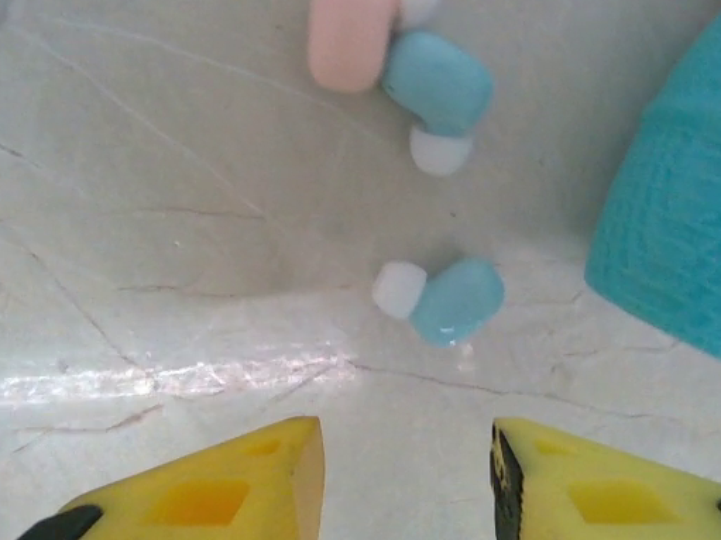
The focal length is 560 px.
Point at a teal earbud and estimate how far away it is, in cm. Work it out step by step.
Pixel: (447, 299)
Edges: (377, 305), (503, 300)
Size in pixels = sqrt((503 - 377)**2 + (305 - 300)**2) = 126 px
Actual size ~ 2.7 cm
Depth = focal length * actual size / size in pixels = 560 * 2.7 / 126 = 12.0 cm
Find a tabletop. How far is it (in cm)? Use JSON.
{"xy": [137, 222], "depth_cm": 10.9}
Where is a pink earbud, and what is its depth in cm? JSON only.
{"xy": [352, 27], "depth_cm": 9.5}
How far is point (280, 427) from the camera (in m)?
0.085
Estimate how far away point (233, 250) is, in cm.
11.4
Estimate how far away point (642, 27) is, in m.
0.118
